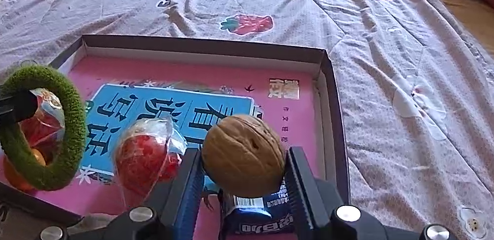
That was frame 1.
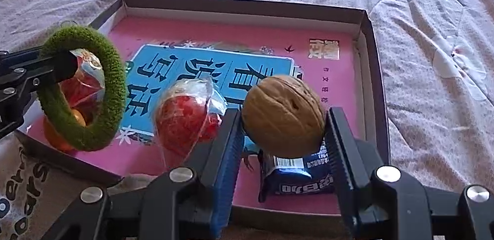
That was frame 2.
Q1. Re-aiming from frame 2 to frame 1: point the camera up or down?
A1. up

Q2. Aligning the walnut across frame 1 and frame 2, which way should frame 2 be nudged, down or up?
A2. down

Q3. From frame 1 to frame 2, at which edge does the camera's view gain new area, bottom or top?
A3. bottom

